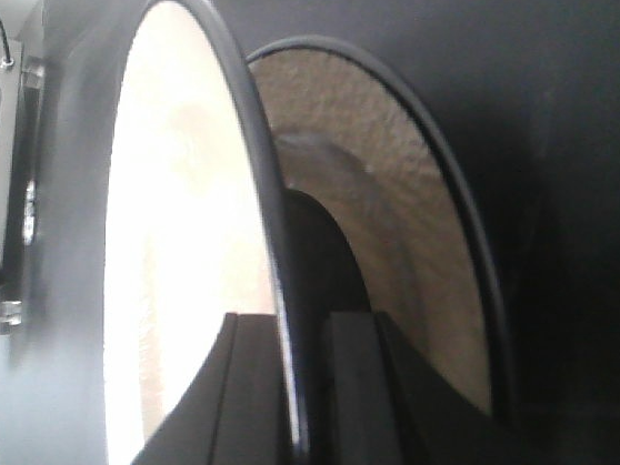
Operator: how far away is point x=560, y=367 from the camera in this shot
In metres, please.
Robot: 0.162 m
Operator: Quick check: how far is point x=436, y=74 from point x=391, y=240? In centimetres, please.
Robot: 7.8 cm
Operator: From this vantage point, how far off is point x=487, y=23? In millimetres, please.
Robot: 193 mm
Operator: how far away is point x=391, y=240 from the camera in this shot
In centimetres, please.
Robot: 17.2 cm
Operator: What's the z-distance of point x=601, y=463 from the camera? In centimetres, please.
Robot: 15.1 cm
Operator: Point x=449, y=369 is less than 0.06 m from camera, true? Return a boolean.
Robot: False
